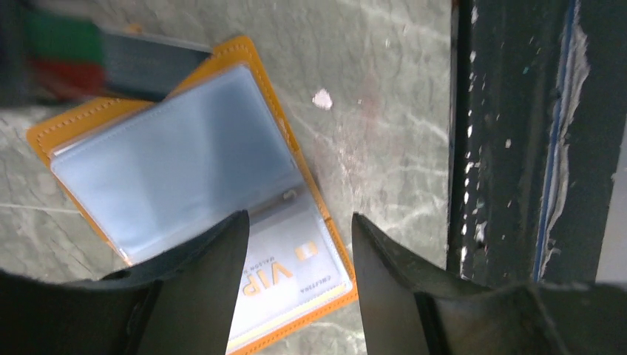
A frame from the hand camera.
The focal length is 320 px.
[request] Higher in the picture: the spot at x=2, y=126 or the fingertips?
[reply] The spot at x=2, y=126
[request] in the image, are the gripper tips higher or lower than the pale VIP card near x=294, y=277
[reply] Higher
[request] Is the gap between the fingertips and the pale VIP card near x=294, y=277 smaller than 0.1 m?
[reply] Yep
